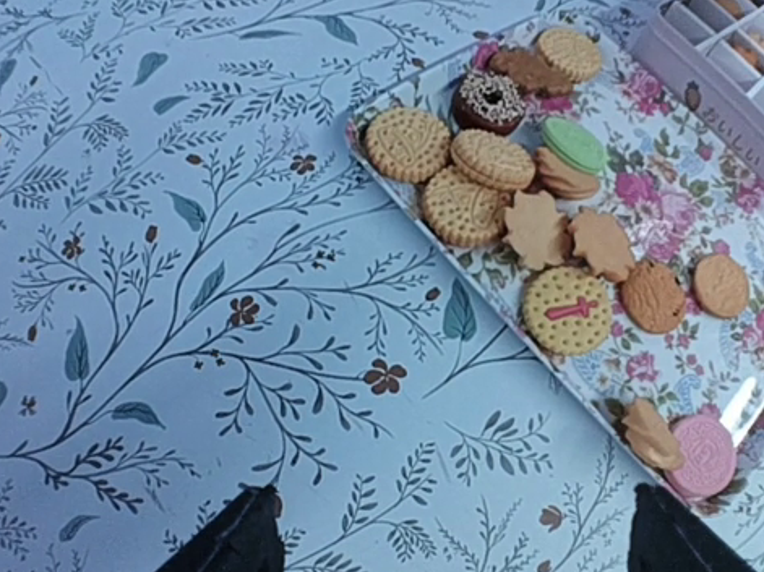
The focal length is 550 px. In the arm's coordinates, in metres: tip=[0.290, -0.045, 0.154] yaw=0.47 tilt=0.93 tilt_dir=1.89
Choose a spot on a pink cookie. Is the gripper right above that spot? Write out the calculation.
Pink cookie: at (706, 441)
Going straight down, the gripper lands at: (393, 507)
Offset right in the image ≈ 0.161 m
Offset up in the image ≈ 0.025 m
Image right, in the arm's axes = (cos(yaw), sin(yaw)) = (cos(0.47), sin(0.47)) = (0.892, 0.453)
Image up, in the arm's axes = (-sin(yaw), cos(yaw)) = (-0.453, 0.892)
Move = offset right × image right + offset up × image up = 0.161 × (0.892, 0.453) + 0.025 × (-0.453, 0.892) = (0.132, 0.095) m
New position = tip + move = (0.290, -0.045) + (0.132, 0.095) = (0.422, 0.050) m
Length of the move = √(0.132² + 0.095²) = 0.163 m
Lined up (within 0.02 m)? 0.163 ≥ 0.02, so no
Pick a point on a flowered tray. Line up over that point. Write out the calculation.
Flowered tray: at (688, 201)
Going straight down, the gripper lands at: (393, 507)
Offset right in the image ≈ 0.182 m
Offset up in the image ≈ 0.177 m
Image right, in the arm's axes = (cos(yaw), sin(yaw)) = (cos(0.47), sin(0.47)) = (0.892, 0.453)
Image up, in the arm's axes = (-sin(yaw), cos(yaw)) = (-0.453, 0.892)
Move = offset right × image right + offset up × image up = 0.182 × (0.892, 0.453) + 0.177 × (-0.453, 0.892) = (0.082, 0.240) m
New position = tip + move = (0.290, -0.045) + (0.082, 0.240) = (0.372, 0.195) m
Length of the move = √(0.082² + 0.240²) = 0.254 m
Lined up before the move (within 0.02 m)? 0.254 ≥ 0.02, so no
